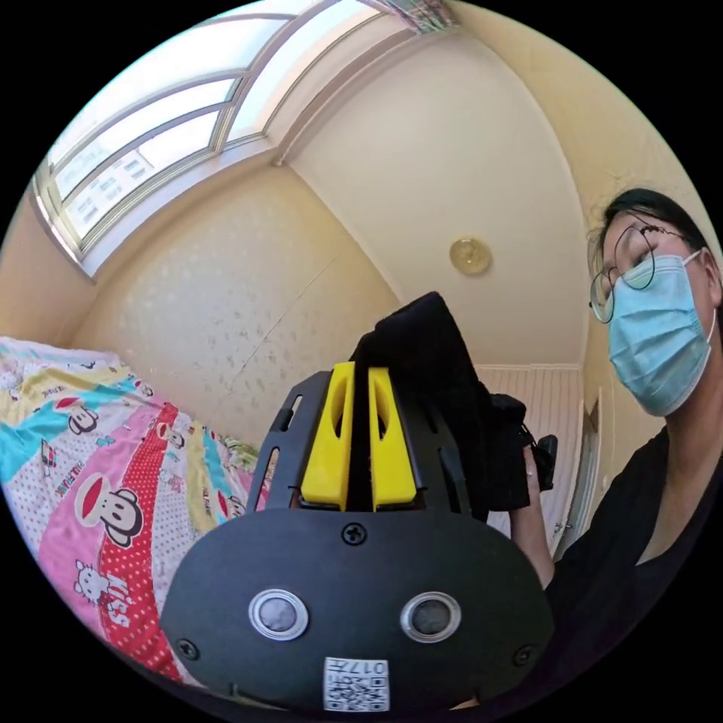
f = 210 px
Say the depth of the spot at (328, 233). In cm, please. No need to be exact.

211

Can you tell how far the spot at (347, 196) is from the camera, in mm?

1879

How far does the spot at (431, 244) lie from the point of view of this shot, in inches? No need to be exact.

77

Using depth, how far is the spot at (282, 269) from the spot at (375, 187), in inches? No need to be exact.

50

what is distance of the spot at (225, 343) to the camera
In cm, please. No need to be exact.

150

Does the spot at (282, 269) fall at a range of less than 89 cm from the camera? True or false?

false

